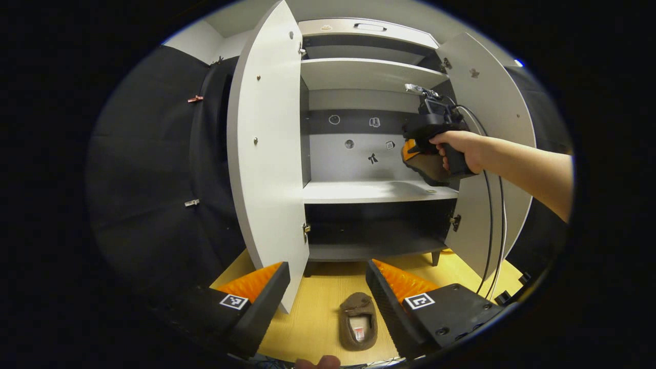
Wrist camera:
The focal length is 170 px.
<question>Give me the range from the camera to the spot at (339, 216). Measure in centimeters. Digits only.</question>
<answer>67.4</answer>
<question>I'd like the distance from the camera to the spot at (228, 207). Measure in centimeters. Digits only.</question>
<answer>86.7</answer>
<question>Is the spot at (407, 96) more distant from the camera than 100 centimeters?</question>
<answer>No.</answer>
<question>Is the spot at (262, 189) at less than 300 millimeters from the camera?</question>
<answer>Yes.</answer>
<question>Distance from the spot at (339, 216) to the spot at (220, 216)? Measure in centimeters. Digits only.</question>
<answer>73.5</answer>
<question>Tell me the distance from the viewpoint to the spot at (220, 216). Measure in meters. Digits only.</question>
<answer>0.846</answer>
